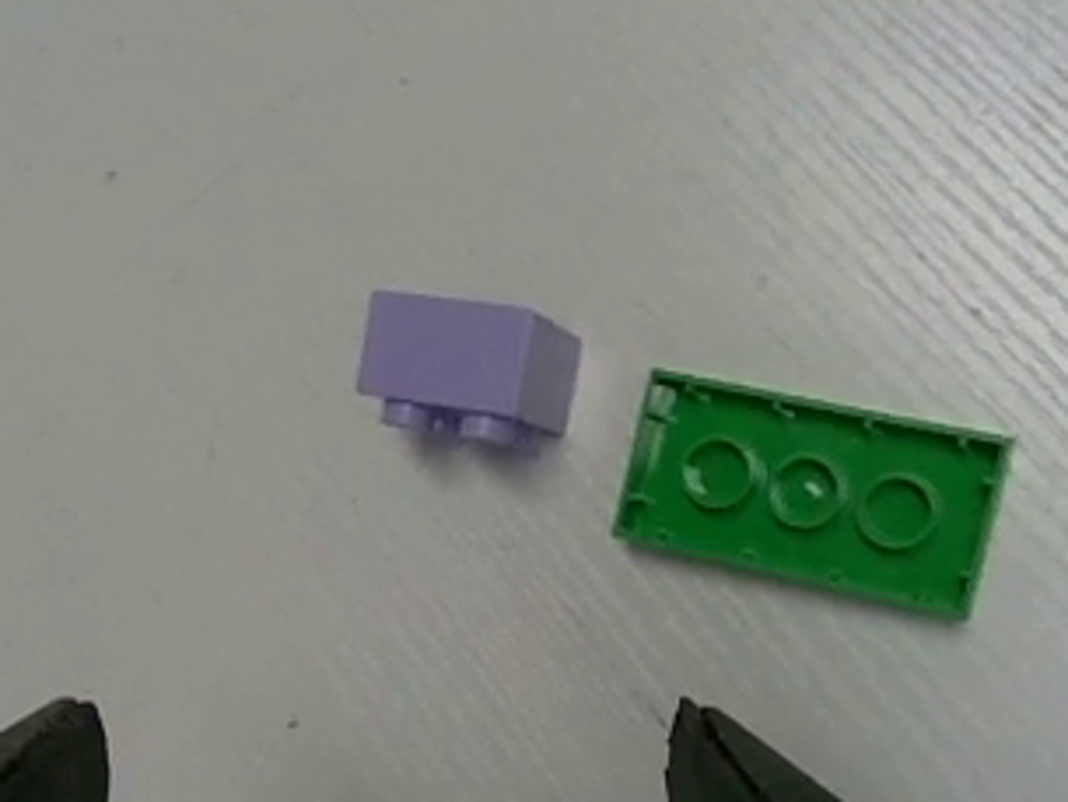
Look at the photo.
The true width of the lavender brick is 1.0 inches.
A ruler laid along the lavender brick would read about 1.6 inches.
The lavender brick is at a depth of 9.6 inches.
